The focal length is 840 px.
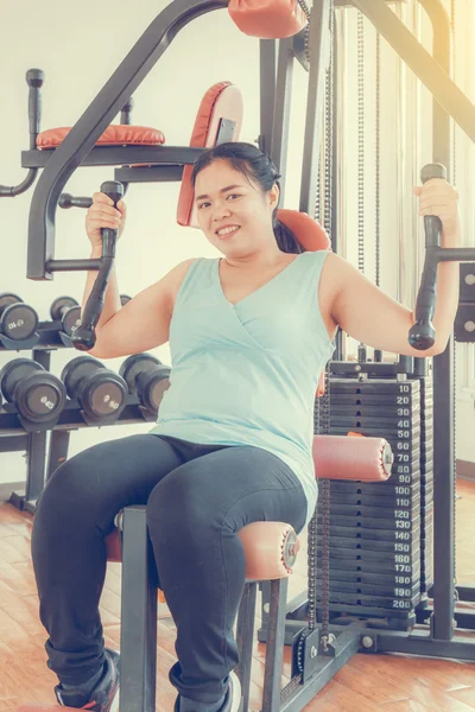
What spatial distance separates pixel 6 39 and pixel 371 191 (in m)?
2.14

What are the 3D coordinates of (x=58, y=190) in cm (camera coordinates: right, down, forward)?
(-29, -27, 137)

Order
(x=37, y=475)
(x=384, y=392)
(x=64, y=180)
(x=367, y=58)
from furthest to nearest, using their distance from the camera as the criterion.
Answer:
(x=367, y=58)
(x=37, y=475)
(x=384, y=392)
(x=64, y=180)

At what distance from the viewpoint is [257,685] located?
1886 millimetres

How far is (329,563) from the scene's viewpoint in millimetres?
2193

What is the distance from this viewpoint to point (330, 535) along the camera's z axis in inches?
86.0

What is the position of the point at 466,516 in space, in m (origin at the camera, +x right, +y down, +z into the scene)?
(0.95, 0.67, 3.50)

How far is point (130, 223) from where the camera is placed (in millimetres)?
4098

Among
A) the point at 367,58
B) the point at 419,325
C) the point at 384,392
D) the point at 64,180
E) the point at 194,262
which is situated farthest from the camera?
the point at 367,58

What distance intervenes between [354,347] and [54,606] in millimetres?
3385

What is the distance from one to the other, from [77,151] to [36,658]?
126 centimetres

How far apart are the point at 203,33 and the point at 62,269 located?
10.7 ft

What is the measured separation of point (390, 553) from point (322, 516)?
0.19 metres

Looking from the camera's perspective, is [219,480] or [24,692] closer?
[219,480]

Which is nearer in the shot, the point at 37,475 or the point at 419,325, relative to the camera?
the point at 419,325

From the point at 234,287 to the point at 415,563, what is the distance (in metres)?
1.00

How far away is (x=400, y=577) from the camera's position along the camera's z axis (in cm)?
211

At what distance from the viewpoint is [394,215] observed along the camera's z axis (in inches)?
186

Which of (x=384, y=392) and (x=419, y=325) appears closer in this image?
(x=419, y=325)

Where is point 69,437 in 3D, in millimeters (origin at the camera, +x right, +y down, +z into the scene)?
(-727, 352, 3639)

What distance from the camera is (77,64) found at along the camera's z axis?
12.8 ft

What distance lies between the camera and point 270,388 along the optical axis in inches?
55.2

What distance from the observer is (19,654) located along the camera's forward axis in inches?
80.4
